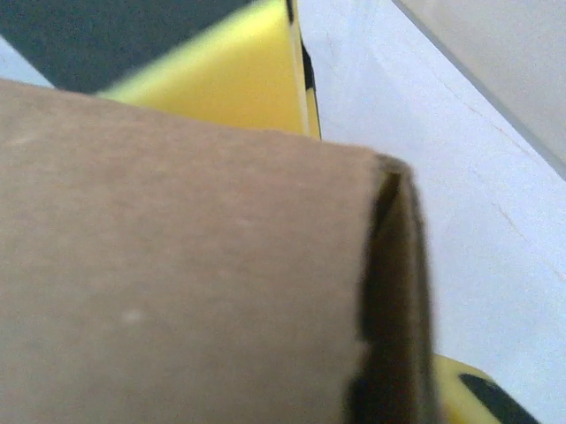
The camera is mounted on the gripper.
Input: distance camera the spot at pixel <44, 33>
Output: 2.1in.
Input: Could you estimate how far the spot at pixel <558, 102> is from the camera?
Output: 12.0in.
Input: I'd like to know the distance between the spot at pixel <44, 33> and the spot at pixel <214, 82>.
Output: 1.1in.
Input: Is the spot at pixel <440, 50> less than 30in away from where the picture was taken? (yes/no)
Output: Yes.
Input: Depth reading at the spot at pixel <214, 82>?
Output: 2.1in.
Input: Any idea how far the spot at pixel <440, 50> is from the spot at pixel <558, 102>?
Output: 5.9in.
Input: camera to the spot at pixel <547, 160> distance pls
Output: 11.5in.
